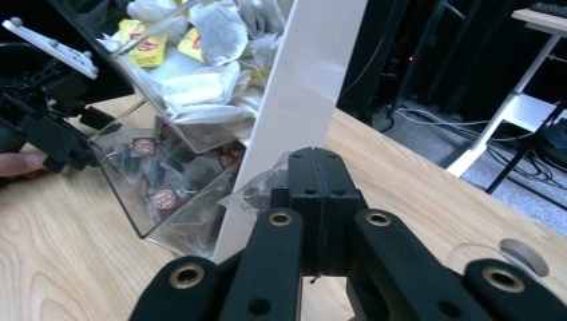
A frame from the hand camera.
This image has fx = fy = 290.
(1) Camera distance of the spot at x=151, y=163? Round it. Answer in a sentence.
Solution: Judging by eye, the spot at x=151, y=163 is 0.25 m from the camera.
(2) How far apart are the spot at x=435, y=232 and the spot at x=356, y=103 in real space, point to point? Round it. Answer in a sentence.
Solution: The 3D distance between the spot at x=435, y=232 and the spot at x=356, y=103 comes to 1.37 m.
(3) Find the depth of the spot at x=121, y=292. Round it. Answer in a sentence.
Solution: The spot at x=121, y=292 has a depth from the camera of 0.24 m.
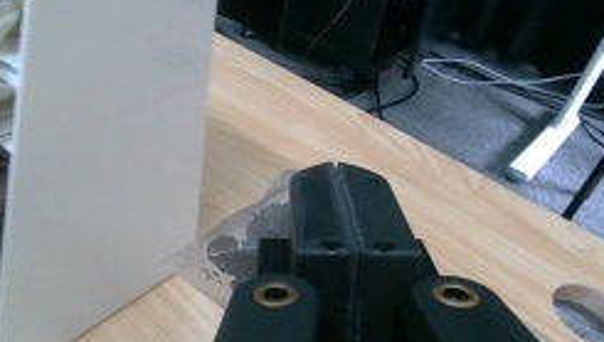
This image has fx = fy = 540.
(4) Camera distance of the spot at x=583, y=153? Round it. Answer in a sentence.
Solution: Judging by eye, the spot at x=583, y=153 is 1.68 m from the camera.
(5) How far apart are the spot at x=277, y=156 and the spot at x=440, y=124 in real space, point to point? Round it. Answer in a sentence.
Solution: The 3D distance between the spot at x=277, y=156 and the spot at x=440, y=124 comes to 1.34 m.
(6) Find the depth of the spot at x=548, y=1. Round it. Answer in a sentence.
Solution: The spot at x=548, y=1 has a depth from the camera of 1.91 m.
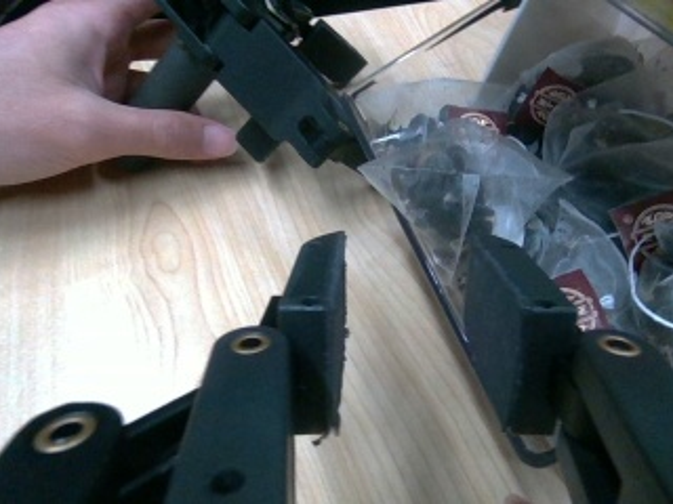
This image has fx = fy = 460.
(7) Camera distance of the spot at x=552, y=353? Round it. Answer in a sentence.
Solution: Judging by eye, the spot at x=552, y=353 is 0.08 m from the camera.
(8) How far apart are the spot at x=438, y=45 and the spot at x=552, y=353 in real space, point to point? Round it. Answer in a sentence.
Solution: The 3D distance between the spot at x=438, y=45 and the spot at x=552, y=353 comes to 0.30 m.
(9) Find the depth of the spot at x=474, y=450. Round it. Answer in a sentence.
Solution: The spot at x=474, y=450 has a depth from the camera of 0.16 m.
